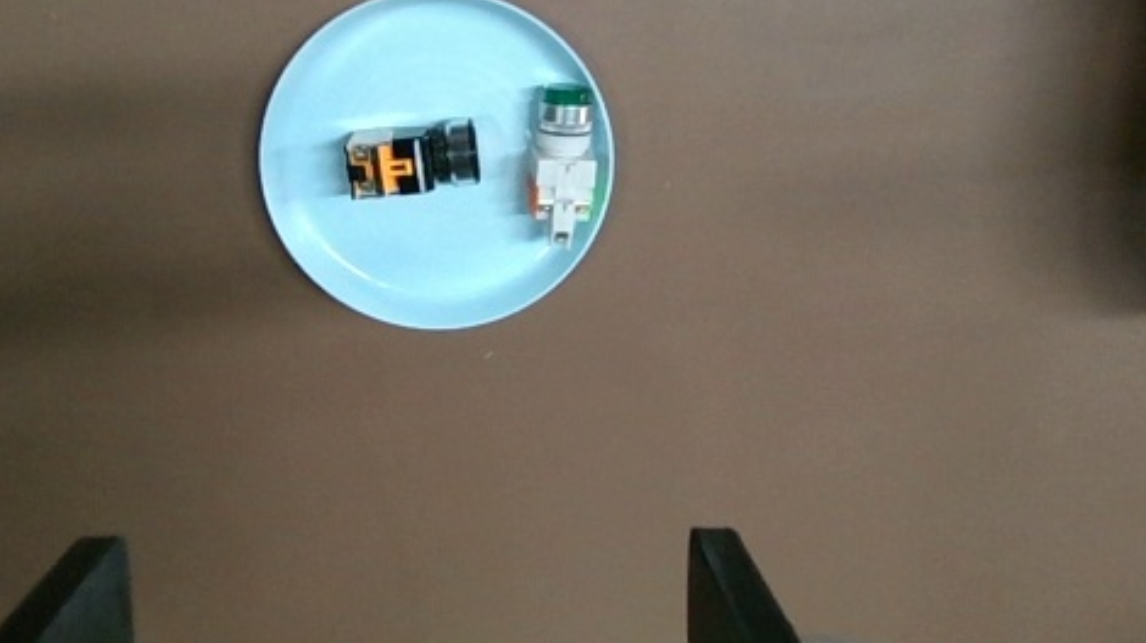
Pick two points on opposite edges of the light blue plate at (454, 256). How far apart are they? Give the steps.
Actual span ≈ 18.4 cm
Edge pixels: (314, 36), (559, 281)
Span in the image = √((559 - 314)² + (281 - 36)²) = 346 px
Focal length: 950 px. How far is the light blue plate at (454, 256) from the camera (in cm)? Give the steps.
Distance from the camera = focal length · actual span / span in the image = 950 · 18.4 / 346 = 50.5 cm
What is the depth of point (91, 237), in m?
0.521
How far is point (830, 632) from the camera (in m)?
0.611
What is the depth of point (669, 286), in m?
0.538
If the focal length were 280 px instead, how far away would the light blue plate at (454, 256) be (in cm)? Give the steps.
Distance from the camera = focal length · actual span / span in the image = 280 · 18.4 / 346 = 14.9 cm
